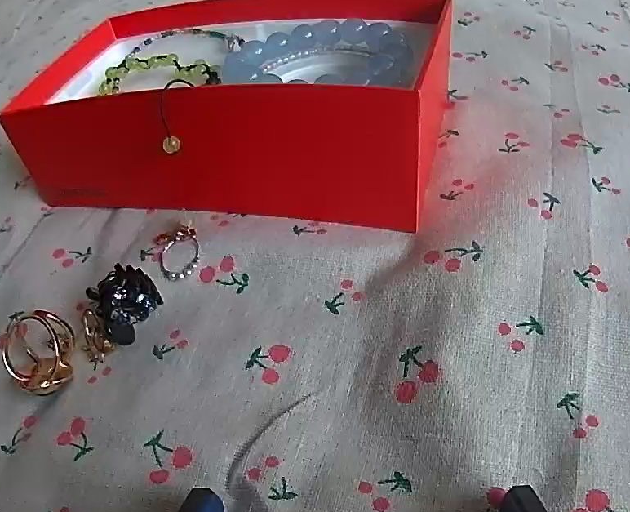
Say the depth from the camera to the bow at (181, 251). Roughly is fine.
Roughly 0.19 m.
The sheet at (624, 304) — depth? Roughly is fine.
0.14 m.
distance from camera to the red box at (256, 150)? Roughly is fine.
Estimated at 0.17 m.
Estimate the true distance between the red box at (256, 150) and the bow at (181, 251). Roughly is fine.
About 0.05 m apart.
